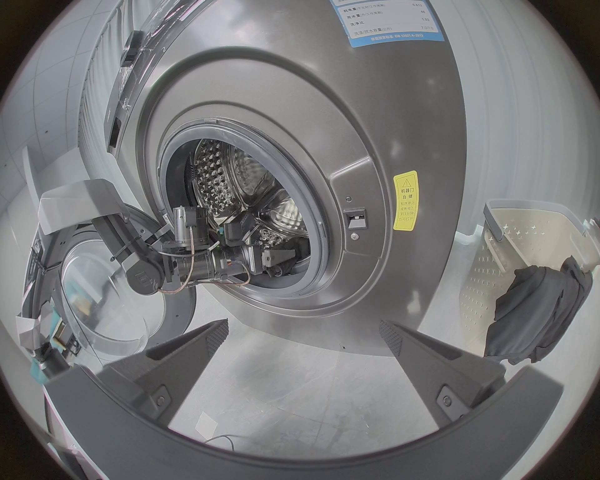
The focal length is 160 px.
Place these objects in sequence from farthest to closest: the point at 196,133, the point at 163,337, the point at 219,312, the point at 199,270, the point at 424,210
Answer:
the point at 219,312
the point at 163,337
the point at 199,270
the point at 196,133
the point at 424,210

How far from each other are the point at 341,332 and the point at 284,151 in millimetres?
367

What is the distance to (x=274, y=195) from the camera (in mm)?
535

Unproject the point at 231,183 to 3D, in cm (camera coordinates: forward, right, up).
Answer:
(56.1, -25.8, 21.1)

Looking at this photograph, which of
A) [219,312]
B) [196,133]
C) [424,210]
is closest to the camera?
[424,210]

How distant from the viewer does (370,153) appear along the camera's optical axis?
110mm

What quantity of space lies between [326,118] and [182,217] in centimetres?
22.4

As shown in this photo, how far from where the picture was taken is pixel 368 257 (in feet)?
0.58

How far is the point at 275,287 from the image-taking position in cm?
31.5

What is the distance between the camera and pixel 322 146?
12.3cm

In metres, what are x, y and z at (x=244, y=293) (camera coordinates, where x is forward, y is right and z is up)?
(0.380, -0.140, -0.135)

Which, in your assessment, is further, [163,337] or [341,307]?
[163,337]

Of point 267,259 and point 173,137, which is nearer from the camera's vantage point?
point 173,137

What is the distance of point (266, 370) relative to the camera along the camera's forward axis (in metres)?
0.46

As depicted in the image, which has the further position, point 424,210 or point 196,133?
point 196,133

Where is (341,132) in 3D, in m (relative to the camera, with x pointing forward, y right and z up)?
(0.109, 0.031, 0.082)

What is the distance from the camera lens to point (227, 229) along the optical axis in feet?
0.84

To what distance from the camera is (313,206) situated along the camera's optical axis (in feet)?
0.52

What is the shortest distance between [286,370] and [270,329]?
0.15 meters

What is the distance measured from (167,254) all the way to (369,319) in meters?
0.35

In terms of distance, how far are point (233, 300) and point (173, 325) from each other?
0.19m

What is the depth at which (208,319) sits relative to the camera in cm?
71.1

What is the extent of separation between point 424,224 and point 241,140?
0.623ft
